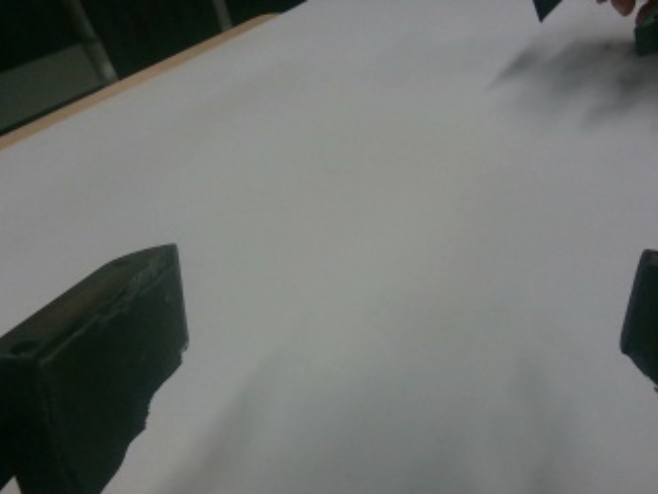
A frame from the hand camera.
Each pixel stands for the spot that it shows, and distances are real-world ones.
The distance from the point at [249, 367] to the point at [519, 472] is 0.105 metres.
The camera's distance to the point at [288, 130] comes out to 0.340 metres.
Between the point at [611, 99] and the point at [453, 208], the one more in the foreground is the point at [453, 208].
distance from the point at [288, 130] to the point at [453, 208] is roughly 0.157 metres
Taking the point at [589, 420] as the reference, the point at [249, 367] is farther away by 0.041 metres.
